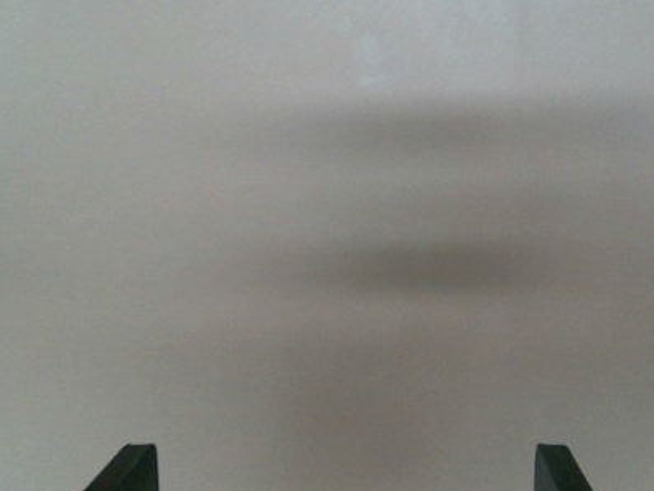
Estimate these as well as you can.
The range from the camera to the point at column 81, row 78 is 45.5 cm.
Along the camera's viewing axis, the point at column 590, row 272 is 42.7 cm out.
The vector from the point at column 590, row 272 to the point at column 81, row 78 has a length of 37.8 cm.
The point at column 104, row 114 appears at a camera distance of 46.1 cm.
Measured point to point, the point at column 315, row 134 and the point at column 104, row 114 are 15.2 cm apart.
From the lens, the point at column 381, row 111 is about 42.0 cm away.
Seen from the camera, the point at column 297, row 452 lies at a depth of 52.6 cm.
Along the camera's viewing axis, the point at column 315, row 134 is 43.4 cm out.
